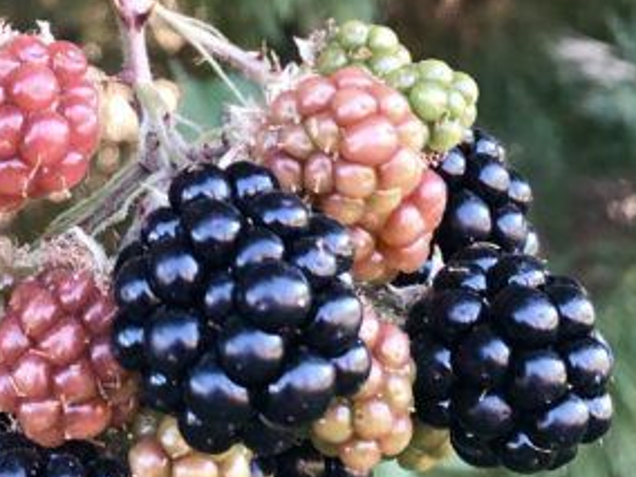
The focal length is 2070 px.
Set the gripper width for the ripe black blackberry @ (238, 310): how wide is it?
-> 1.9 cm
